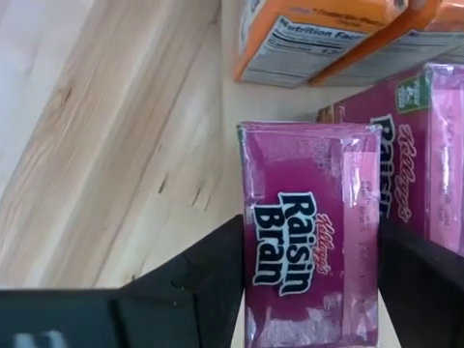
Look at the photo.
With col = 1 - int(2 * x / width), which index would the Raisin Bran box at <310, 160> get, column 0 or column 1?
column 0
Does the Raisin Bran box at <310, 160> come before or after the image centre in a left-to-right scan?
after
